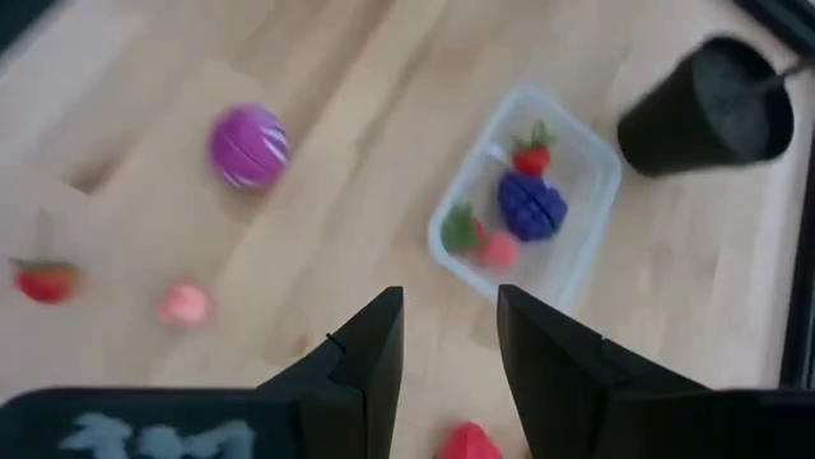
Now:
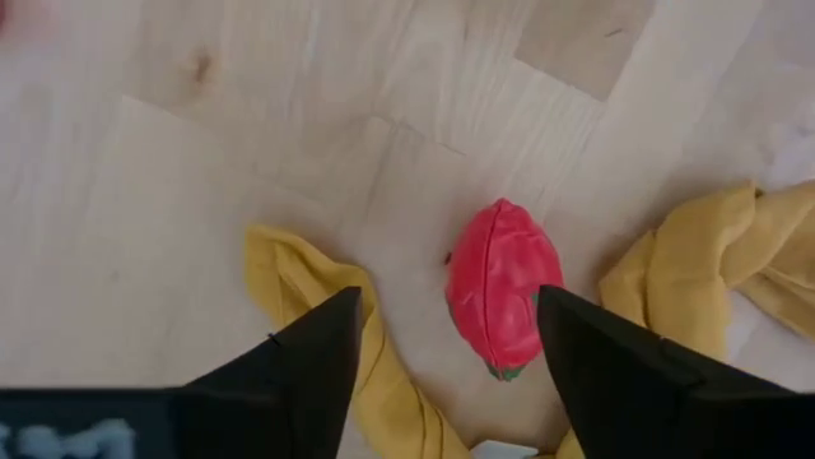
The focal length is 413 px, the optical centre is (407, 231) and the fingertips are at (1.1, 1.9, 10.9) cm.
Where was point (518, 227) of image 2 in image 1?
[479, 439]
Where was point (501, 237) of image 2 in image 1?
[471, 445]
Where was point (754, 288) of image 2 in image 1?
out of view
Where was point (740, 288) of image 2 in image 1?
out of view
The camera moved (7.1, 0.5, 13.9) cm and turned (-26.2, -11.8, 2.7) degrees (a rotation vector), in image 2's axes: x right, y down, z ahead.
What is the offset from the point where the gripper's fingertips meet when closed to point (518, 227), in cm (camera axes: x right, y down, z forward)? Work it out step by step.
Match in image 1: (479, 439)
Lens distortion: small
Corrected for the turn = (479, 439) rotated by (26.2, 11.8, -2.7) degrees = (564, 234)
Disparity in x = 564 - 518 = 46 px
Pixels from centre = 564 - 407 = 157 px
Depth = (focal length × move right - pixels from centre × move ahead) / disparity = (413 × 7.1 - 157 × 13.9) / 46 = (2932.3 - 2182.3) / 46 = 750 / 46 = 16.3 cm
Right of the camera = (x - centre x) × depth / focal length = (518 - 407) × 16.3 / 413 = 4.4 cm
Down from the camera = (y - centre y) × depth / focal length = (227 - 231) × 16.3 / 413 = -0.2 cm
From the fingertips = (right, down, depth) - fingertips = (4.4, -0.2, 16.3) - (1.1, 1.9, 10.9) = (3.3, -2.1, 5.4) cm
Between the fingers? no
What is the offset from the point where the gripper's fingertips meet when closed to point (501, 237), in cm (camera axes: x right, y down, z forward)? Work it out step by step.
Match in image 1: (471, 445)
Lens distortion: small
Corrected for the turn = (471, 445) rotated by (26.2, 11.8, -2.7) degrees = (556, 239)
Disparity in x = 556 - 501 = 55 px
Pixels from centre = 556 - 407 = 149 px
Depth = (focal length × move right - pixels from centre × move ahead) / disparity = (413 × 7.1 - 149 × 13.9) / 55 = (2932.3 - 2071.1) / 55 = 861.2 / 55 = 15.7 cm
Right of the camera = (x - centre x) × depth / focal length = (501 - 407) × 15.7 / 413 = 3.6 cm
Down from the camera = (y - centre y) × depth / focal length = (237 - 231) × 15.7 / 413 = 0.2 cm
From the fingertips = (right, down, depth) - fingertips = (3.6, 0.2, 15.7) - (1.1, 1.9, 10.9) = (2.5, -1.7, 4.8) cm
Between the fingers? no
